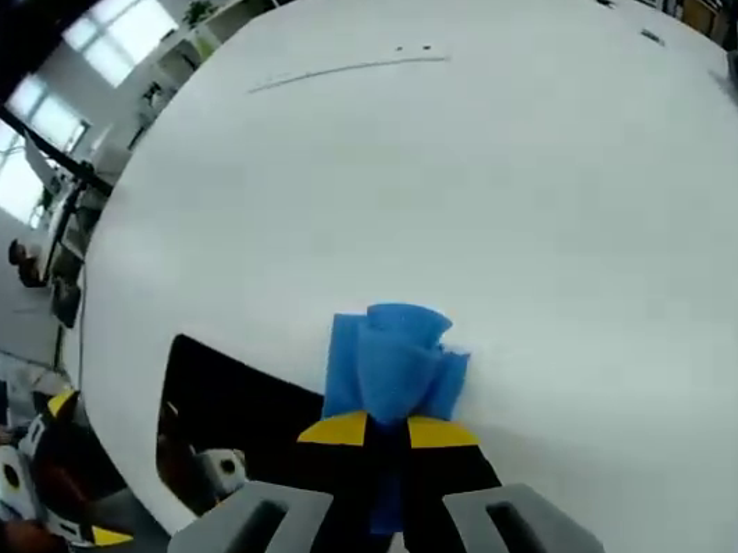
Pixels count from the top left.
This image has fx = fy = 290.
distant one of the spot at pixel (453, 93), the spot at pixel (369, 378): the spot at pixel (453, 93)
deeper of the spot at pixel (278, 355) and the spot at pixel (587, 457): the spot at pixel (278, 355)
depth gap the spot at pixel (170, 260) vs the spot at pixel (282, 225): 4.7 centimetres
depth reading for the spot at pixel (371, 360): 10.7 centimetres
